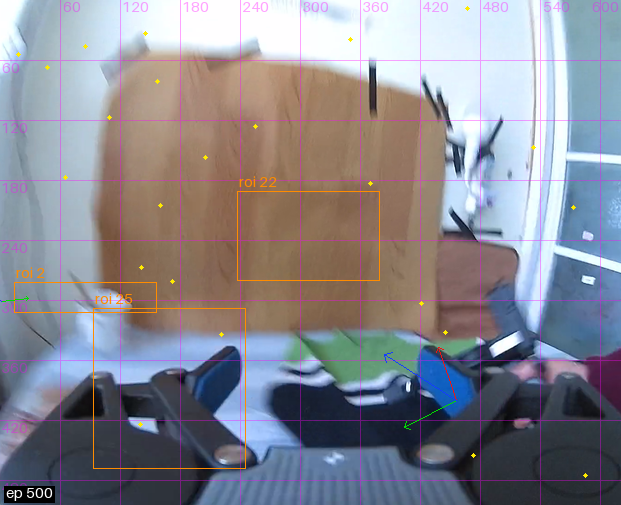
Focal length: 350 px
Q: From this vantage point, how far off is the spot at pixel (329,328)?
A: About 74.6 cm
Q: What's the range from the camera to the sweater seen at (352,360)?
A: About 56.9 cm
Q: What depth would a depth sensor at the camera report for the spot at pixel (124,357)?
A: About 50.4 cm
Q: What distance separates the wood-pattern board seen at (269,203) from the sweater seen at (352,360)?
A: About 33.3 cm
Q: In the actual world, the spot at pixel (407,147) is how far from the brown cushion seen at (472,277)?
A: About 37.7 cm
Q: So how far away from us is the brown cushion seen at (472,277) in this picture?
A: About 82.2 cm
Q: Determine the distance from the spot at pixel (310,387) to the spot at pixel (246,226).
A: About 33.1 cm
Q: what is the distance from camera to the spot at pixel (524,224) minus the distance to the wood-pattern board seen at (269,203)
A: About 21.4 cm
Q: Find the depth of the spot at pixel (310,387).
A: About 48.6 cm
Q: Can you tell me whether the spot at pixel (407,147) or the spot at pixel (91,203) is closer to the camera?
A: The spot at pixel (91,203)
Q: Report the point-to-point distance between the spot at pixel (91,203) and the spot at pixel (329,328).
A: About 56.7 cm
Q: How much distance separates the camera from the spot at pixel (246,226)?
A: About 66.1 cm
